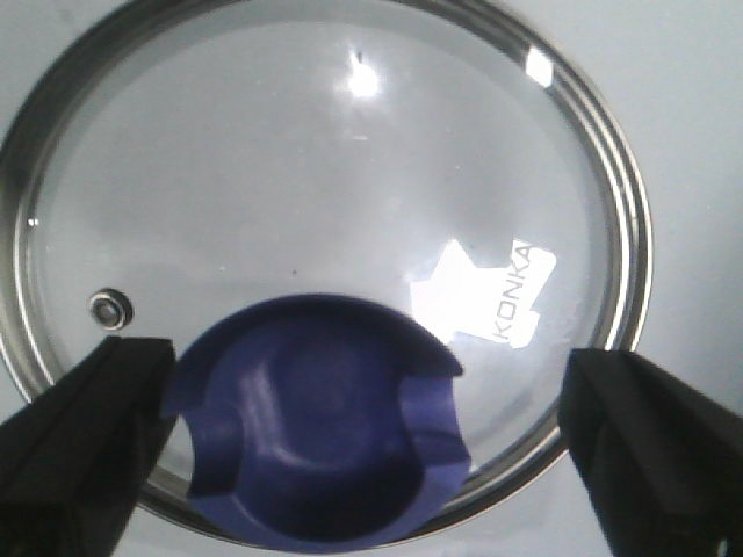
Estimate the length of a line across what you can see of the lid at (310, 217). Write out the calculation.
Real size ~ 17.6 cm
Edges: (18, 118), (639, 329)
Size in pixels = sqrt((639 - 18)**2 + (329 - 118)**2) = 656 px
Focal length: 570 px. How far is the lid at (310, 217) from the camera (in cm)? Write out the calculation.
Distance from the camera = focal length * real size / size in pixels = 570 * 17.6 / 656 = 15.3 cm
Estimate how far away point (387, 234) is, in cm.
15.9
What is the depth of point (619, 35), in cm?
14.3
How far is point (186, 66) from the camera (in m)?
0.140
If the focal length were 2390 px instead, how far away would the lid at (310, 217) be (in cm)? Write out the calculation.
Distance from the camera = focal length * real size / size in pixels = 2390 * 17.6 / 656 = 64.1 cm
